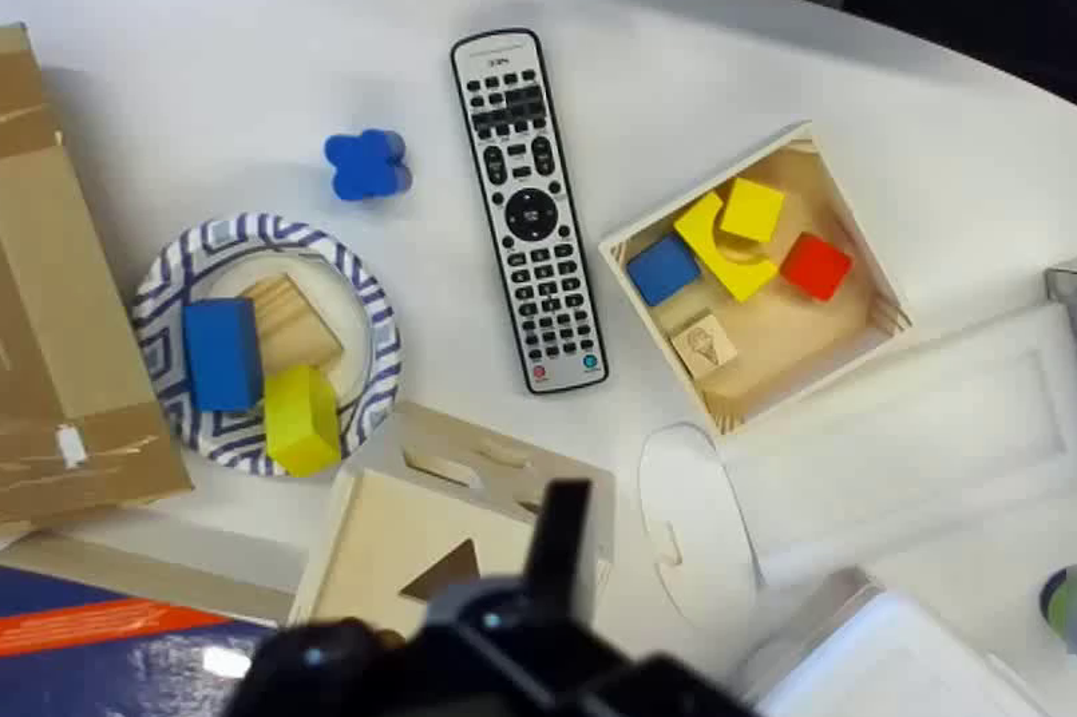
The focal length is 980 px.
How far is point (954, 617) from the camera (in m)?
0.656
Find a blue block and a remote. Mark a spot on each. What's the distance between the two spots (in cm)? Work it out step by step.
Blue block: at (218, 324), depth ≈ 55.5 cm
Remote: at (505, 99), depth ≈ 54.7 cm
Offset in the image plane ≈ 20.5 cm
Depth offset = 55.5 - 54.7 = 0.8 cm
Total distance = √(offset in the image plane² + depth offset²) = √(20.5² + 0.8²) = 20.5 cm
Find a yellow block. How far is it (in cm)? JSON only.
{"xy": [303, 434], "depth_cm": 54.7}
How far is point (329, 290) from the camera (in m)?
0.588
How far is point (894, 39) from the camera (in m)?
0.571
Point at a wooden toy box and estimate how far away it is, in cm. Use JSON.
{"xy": [802, 337], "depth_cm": 60.7}
